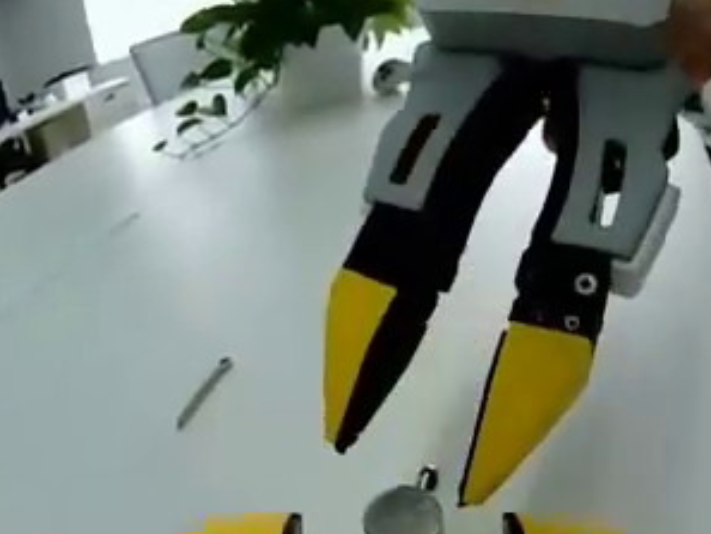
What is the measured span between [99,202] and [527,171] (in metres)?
0.52

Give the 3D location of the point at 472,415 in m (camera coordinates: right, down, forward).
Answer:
(0.053, 0.067, 0.219)

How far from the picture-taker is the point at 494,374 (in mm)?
117

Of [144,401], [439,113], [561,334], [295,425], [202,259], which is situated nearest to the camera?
[561,334]

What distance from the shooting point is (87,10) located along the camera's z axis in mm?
3341

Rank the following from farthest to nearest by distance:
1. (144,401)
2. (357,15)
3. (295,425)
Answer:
(357,15), (144,401), (295,425)

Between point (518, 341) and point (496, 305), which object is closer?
point (518, 341)

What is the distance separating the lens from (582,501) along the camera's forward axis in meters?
0.17

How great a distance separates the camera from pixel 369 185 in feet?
0.50

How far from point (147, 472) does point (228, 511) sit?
0.05 meters

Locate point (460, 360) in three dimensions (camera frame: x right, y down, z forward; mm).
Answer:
(53, 47, 250)

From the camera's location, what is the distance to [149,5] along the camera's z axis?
307.2 centimetres

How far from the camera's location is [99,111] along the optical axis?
2764 millimetres

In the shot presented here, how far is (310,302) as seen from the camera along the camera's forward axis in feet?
1.04

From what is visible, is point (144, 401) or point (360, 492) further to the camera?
point (144, 401)

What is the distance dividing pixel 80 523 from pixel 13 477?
6.9cm

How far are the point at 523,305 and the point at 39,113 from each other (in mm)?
3511

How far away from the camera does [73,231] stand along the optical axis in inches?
21.09

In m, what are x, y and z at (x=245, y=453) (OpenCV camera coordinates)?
(-0.052, 0.086, 0.222)

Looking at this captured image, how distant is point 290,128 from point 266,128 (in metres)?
0.05

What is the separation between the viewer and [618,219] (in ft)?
0.38

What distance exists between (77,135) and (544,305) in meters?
3.46

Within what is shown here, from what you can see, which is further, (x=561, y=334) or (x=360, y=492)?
(x=360, y=492)
